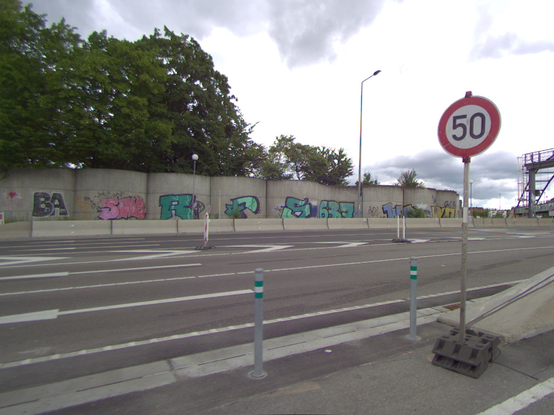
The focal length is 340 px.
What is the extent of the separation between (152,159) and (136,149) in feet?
13.4

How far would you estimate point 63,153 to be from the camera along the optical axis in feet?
89.2

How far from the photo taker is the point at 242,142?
101 ft

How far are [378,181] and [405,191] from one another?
10.7ft

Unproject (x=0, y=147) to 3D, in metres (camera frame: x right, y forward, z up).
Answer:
(-16.55, 21.71, 3.48)

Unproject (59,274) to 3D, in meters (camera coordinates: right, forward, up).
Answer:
(-4.72, 7.75, -1.40)

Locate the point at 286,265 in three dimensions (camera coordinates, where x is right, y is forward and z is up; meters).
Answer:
(0.27, 9.05, -1.48)

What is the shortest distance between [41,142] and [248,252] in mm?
21767

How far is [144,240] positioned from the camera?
15.6m

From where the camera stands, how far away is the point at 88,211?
2502 centimetres

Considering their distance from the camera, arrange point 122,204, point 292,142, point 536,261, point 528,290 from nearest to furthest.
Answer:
point 528,290 → point 536,261 → point 122,204 → point 292,142

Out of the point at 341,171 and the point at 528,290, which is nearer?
the point at 528,290

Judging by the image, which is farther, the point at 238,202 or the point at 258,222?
the point at 238,202

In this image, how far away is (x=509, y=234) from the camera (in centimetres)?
1897

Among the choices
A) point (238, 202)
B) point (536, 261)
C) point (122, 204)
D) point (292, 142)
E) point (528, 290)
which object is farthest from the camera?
point (292, 142)

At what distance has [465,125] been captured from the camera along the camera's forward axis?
3305mm

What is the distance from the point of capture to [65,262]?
941 cm

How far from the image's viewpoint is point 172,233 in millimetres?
19508

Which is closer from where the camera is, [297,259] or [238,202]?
[297,259]

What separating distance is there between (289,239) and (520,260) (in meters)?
9.22

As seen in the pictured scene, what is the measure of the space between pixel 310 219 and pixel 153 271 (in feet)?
57.0

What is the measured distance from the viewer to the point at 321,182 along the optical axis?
32744 millimetres

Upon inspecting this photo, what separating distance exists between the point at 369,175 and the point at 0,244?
30318 millimetres
